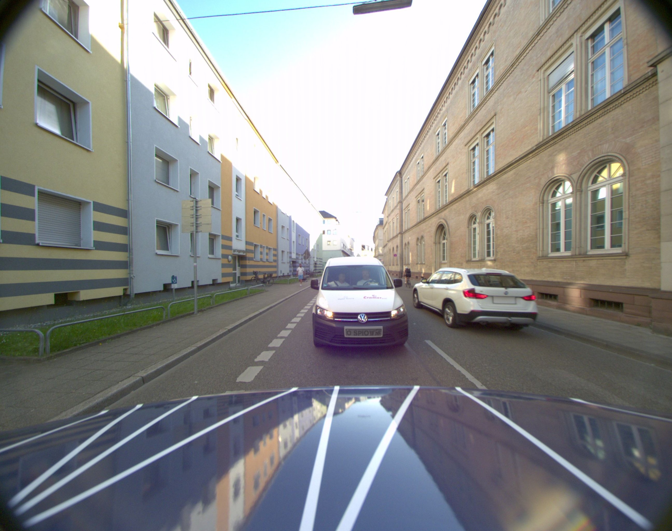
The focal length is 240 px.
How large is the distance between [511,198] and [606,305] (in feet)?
18.3

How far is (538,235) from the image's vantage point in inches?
345

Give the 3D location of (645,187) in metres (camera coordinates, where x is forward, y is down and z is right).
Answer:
(5.61, -1.90, 7.33)

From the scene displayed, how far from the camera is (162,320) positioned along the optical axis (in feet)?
21.9

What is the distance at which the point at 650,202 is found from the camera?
5.51m

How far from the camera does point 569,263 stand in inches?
296

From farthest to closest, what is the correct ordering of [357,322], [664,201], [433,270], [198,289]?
[433,270], [198,289], [664,201], [357,322]

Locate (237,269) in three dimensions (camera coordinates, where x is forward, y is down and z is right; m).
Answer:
(16.47, 0.11, -6.97)

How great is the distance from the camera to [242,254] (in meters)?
16.2

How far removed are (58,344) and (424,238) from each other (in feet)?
74.0

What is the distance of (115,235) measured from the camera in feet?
24.3

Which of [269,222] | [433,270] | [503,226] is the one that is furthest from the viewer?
[269,222]

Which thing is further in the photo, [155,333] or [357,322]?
[155,333]

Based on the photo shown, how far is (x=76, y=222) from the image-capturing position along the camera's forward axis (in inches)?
257

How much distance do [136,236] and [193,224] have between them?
2.85m

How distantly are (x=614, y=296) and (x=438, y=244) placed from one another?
1333cm

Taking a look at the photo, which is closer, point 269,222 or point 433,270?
point 433,270

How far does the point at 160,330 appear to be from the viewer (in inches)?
232

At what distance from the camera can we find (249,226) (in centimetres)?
1739

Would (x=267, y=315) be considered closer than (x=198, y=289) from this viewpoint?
Yes

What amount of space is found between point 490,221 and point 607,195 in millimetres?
5662

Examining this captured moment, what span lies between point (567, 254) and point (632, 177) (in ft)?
9.40

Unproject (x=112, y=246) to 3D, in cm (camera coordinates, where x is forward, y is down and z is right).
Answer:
(734, -67, -698)
